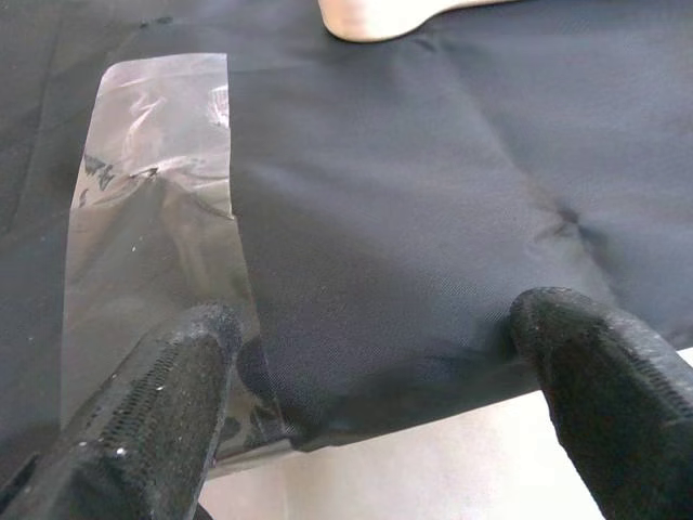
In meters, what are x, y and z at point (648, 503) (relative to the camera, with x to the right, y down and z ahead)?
(0.043, 0.036, 0.065)

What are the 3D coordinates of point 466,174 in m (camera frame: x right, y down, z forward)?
(0.034, -0.026, 0.134)

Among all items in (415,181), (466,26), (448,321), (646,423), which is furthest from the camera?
(466,26)

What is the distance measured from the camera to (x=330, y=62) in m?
0.181

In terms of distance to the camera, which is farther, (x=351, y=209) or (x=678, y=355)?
(x=351, y=209)

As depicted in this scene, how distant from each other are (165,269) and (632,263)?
0.418ft

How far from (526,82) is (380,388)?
0.120m

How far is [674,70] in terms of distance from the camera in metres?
0.150

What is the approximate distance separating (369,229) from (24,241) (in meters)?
0.115

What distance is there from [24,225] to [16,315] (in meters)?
0.038

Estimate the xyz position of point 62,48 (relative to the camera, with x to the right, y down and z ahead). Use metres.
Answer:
(-0.144, -0.105, 0.218)

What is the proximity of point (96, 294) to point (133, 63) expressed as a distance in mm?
123

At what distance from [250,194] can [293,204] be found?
1.6 centimetres

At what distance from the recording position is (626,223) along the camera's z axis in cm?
11.7

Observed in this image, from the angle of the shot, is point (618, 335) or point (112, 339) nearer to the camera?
point (618, 335)

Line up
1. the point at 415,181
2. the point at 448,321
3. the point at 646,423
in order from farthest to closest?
the point at 415,181, the point at 448,321, the point at 646,423

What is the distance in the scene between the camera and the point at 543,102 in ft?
0.492

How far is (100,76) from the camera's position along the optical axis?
7.73 inches

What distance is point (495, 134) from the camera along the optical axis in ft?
0.473

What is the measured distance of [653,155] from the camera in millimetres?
131

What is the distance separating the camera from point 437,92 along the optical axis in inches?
6.31

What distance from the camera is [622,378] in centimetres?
6.7

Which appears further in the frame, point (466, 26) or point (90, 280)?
point (466, 26)
